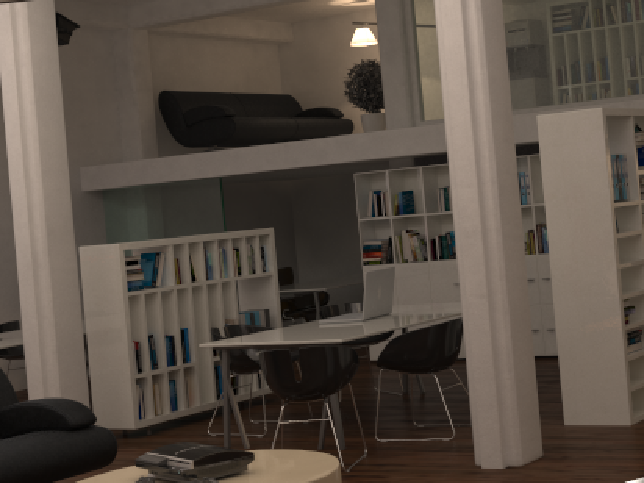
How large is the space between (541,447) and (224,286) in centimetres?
539

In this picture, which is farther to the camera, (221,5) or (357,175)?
(221,5)

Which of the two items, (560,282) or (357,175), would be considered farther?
(357,175)

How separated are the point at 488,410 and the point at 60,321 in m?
4.65

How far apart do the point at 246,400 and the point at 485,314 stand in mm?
6014

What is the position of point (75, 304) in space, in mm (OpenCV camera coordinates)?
(-2269, 574, 13399)

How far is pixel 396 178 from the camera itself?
59.2ft

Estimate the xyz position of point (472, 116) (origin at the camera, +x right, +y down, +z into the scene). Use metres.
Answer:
(1.12, -0.94, 10.30)

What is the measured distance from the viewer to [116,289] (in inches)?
543

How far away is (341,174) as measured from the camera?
23392 mm

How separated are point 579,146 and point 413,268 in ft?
20.7

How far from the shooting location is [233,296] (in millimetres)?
15078

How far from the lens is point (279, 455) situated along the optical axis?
8.66 meters

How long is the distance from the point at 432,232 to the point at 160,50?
255 inches

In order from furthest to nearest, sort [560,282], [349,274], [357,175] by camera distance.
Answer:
[349,274] → [357,175] → [560,282]

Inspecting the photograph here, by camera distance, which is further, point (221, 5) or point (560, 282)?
point (221, 5)

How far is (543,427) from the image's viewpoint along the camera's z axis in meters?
11.9

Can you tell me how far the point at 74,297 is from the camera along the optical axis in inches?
527

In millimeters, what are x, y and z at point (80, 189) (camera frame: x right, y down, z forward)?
(-3430, -754, 20546)

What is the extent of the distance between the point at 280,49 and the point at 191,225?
5.56 m

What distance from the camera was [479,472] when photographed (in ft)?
33.8

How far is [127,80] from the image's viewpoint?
831 inches

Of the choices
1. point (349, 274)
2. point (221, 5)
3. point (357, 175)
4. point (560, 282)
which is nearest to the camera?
point (560, 282)
